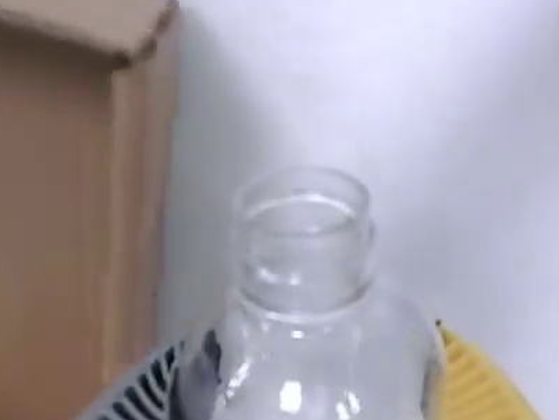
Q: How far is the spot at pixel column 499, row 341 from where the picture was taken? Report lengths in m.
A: around 0.208 m
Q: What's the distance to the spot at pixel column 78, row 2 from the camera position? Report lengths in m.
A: around 0.135 m
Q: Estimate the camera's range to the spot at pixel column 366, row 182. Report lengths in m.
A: around 0.182 m
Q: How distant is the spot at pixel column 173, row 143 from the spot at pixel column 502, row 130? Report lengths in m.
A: around 0.091 m
